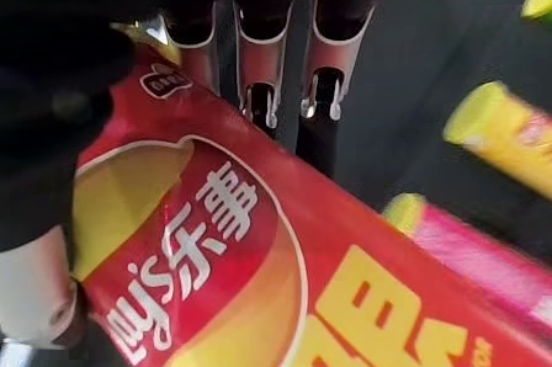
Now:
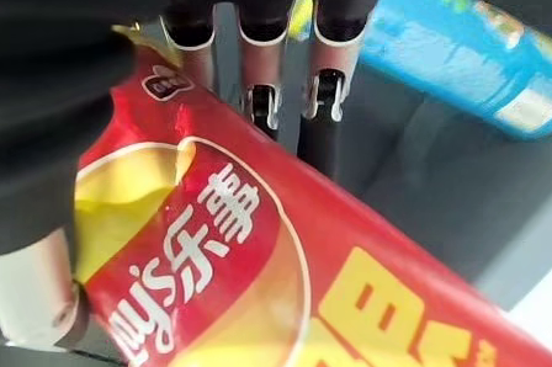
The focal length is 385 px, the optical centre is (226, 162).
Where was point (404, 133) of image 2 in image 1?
out of view
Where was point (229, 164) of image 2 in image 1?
moved
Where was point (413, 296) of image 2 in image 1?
moved
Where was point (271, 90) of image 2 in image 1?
on the gripper
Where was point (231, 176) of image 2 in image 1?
moved
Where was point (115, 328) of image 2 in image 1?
moved
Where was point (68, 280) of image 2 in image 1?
on the gripper
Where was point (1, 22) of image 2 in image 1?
on the gripper
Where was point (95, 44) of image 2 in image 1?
on the gripper
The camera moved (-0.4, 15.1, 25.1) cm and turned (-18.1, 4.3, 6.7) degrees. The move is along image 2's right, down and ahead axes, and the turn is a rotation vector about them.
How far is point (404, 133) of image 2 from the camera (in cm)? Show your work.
Match in image 1: out of view, so can't triangulate
Depth ≈ 47.4 cm
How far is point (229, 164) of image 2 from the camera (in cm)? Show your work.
Match in image 1: it moved, so can't triangulate
Depth ≈ 9.4 cm
